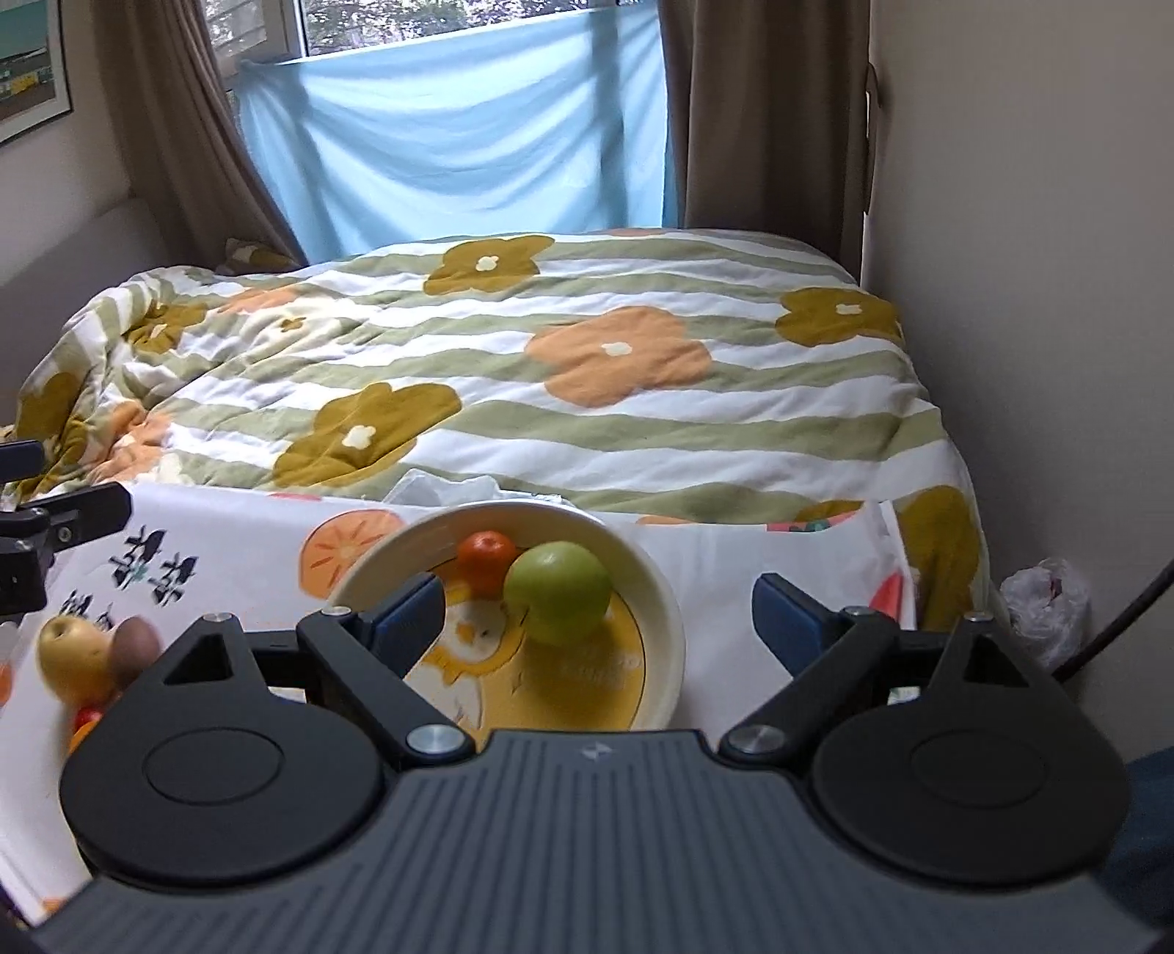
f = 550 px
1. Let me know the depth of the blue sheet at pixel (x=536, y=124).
130.2 centimetres
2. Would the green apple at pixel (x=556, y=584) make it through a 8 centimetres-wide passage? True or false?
true
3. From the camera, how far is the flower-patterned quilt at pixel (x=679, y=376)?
78.5 centimetres
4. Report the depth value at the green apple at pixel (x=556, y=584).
26.4 centimetres
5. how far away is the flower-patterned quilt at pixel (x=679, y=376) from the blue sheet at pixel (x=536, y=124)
97.9 centimetres
